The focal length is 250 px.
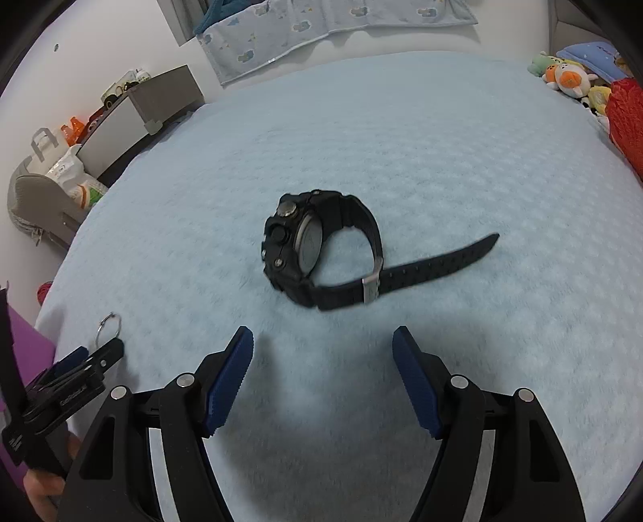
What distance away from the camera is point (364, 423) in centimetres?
9.5

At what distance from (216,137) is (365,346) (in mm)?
475

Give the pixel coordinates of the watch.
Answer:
(322, 249)

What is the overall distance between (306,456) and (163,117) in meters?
1.035

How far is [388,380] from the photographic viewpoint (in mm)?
103

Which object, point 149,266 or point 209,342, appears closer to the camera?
point 209,342

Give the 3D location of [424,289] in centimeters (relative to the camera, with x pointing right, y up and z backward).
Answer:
(5.4, -0.8, -12.5)

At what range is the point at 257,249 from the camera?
17.4 cm

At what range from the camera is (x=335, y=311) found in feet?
0.430

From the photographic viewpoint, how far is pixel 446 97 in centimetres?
27.6

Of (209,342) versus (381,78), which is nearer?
(209,342)

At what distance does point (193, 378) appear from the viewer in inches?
2.80

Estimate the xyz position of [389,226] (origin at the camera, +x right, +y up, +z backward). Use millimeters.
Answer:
(43, 31, -155)

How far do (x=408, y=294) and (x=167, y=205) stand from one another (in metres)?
0.317

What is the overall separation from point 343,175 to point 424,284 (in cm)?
12.3

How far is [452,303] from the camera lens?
116 mm

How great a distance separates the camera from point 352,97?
33.3cm
